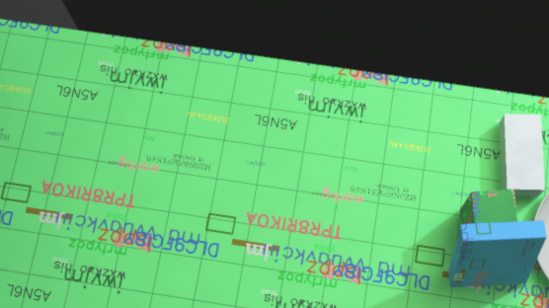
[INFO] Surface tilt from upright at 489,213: 90°
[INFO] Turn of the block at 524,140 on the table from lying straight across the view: 88°
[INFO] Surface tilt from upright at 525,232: 76°
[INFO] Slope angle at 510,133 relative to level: 1°
